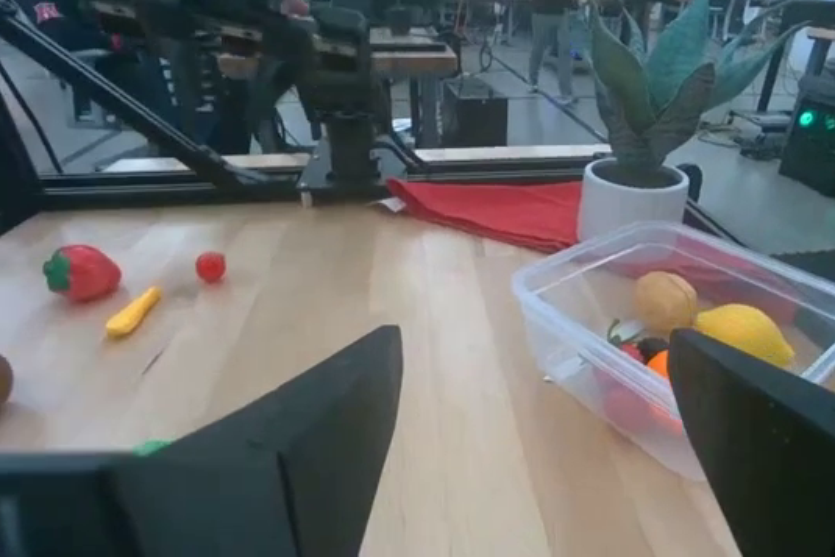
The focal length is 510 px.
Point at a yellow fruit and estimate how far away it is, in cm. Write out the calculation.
Location: (735, 323)
Opposite edges: (708, 311), (792, 348)
Apparent size = sqrt((792 - 708)^2 + (348 - 311)^2) = 92 px
Real size ≈ 6.1 cm
Distance = focal length * real size / apparent size = 510 * 6.1 / 92 = 33.8 cm
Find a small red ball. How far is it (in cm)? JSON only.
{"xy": [211, 267], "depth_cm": 43.6}
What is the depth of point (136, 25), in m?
0.341
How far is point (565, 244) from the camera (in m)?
0.508
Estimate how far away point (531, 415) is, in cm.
31.8
